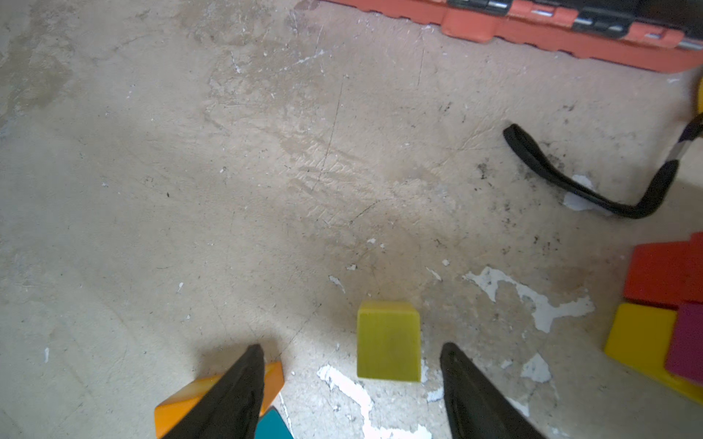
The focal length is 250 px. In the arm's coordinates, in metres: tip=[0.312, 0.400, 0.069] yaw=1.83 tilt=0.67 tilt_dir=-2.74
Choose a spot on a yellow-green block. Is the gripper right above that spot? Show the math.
Yellow-green block: pixel (388, 342)
Going straight down, the gripper lands at: (354, 339)
Error right in the image ≈ 0.016 m
Error up in the image ≈ -0.001 m
Image right, in the arm's axes = (cos(yaw), sin(yaw)) = (cos(1.83), sin(1.83)) = (-0.256, 0.967)
Image up, in the arm's axes = (-sin(yaw), cos(yaw)) = (-0.967, -0.256)
Move = error right × image right + error up × image up = 0.016 × (-0.256, 0.967) + (-0.001) × (-0.967, -0.256) = (-0.003, 0.016) m
New position = tip + move = (0.312, 0.400) + (-0.003, 0.016) = (0.309, 0.416) m
Length of the move = √((-0.003)² + 0.016²) = 0.016 m
Lined up (within 0.02 m)? 0.016 < 0.02, so yes
